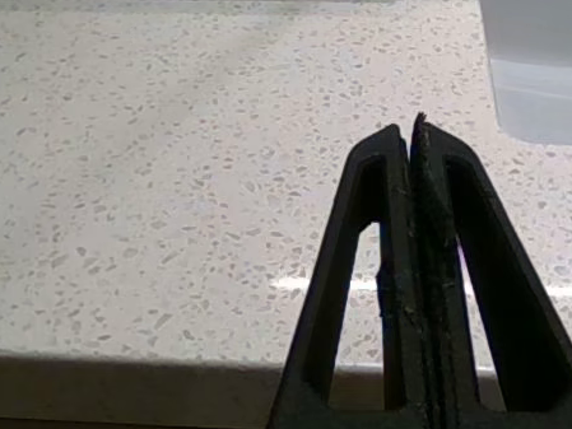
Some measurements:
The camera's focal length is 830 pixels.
<question>Is the spot at pixel (316,209) farther from the camera than the spot at pixel (9,103), or is it the other way around?</question>
<answer>the spot at pixel (9,103)</answer>
<question>what is distance of the spot at pixel (519,182) to the camera</question>
<answer>34.4 centimeters</answer>
<question>In this picture, how far from the camera is the spot at pixel (204,294)?</question>
<answer>30.6 centimeters</answer>
<question>Give me the depth of the spot at pixel (441,12).</question>
<answer>46.6 centimeters</answer>
<question>How far off is the spot at pixel (9,103) from the spot at pixel (148,153)?</question>
<answer>8.5 centimeters</answer>
